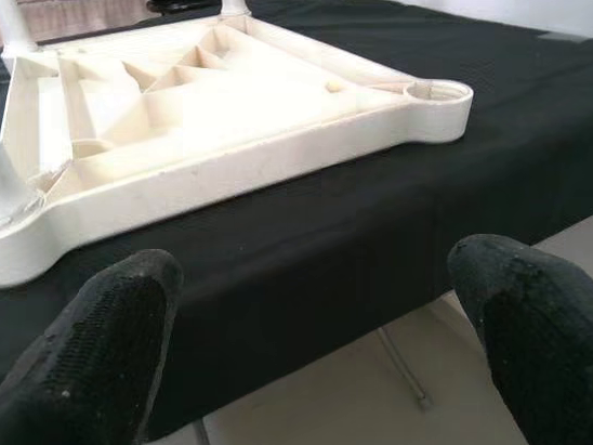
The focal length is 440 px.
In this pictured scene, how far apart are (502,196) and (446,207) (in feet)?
0.173

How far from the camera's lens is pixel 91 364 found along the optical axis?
62 mm

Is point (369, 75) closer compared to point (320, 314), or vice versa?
point (320, 314)

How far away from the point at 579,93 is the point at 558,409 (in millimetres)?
420

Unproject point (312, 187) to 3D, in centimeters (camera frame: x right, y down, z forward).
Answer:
(1.1, -2.4, 30.2)

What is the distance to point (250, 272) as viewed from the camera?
240 millimetres

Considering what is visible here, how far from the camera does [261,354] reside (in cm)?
24.8

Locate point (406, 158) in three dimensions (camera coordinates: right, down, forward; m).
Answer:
(0.081, -0.047, 0.324)

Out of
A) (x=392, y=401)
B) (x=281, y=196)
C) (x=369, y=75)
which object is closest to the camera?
(x=281, y=196)

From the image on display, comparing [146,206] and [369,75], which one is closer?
[146,206]

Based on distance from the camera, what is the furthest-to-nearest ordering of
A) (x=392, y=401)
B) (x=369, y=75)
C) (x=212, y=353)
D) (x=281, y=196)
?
1. (x=392, y=401)
2. (x=369, y=75)
3. (x=281, y=196)
4. (x=212, y=353)

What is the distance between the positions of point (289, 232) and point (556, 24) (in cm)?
53.5

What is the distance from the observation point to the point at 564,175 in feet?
1.096

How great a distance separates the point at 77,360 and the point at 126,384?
0.010 metres

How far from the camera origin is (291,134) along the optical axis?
0.294m

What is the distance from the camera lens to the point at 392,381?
0.856 meters

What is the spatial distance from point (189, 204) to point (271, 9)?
2.169 feet

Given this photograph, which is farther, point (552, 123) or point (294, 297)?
point (552, 123)

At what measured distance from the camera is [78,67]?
0.525m

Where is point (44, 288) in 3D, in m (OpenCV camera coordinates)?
(-0.135, 0.036, 0.233)

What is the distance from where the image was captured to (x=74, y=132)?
0.355 m

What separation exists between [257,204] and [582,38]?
510 mm

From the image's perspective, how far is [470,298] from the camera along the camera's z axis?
9.1cm
